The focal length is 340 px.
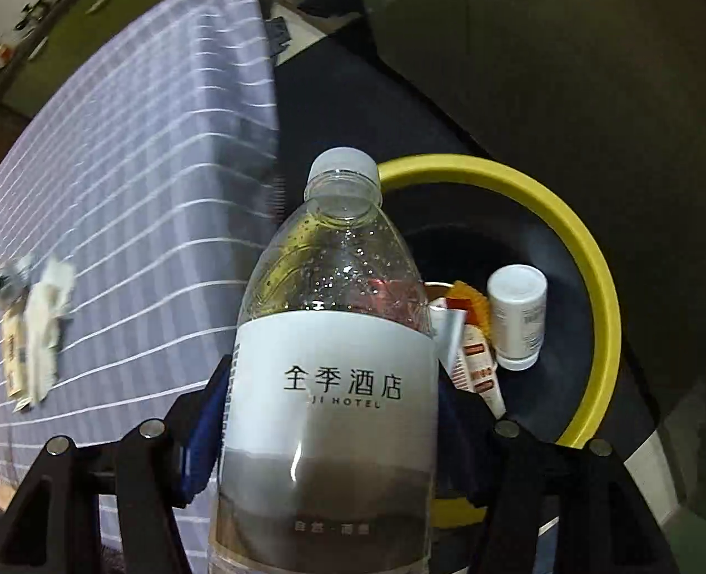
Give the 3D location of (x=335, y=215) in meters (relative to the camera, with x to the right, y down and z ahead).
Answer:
(-0.006, -0.023, 0.111)

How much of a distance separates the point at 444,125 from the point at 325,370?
39.65 inches

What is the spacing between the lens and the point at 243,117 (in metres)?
0.24

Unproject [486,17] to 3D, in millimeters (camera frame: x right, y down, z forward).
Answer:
(232, -441, 404)

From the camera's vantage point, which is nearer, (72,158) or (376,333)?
(376,333)

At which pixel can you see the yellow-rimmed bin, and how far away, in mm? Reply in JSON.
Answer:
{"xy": [594, 269], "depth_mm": 172}

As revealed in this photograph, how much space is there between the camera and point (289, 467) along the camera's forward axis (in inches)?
2.72

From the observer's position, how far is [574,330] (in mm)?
200

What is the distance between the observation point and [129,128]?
0.779 ft

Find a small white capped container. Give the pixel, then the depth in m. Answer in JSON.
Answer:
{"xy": [519, 322], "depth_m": 0.232}

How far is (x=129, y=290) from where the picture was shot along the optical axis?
0.651ft

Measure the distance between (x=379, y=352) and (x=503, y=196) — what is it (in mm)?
171

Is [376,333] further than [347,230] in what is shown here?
No

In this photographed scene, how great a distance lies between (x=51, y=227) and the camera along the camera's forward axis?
0.25m

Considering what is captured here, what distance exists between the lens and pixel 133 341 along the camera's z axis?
0.19m

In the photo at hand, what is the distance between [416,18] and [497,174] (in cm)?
64.7

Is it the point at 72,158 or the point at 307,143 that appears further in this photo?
the point at 307,143

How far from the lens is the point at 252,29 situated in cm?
25.6

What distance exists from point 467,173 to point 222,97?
0.641ft

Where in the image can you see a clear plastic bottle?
(333, 358)
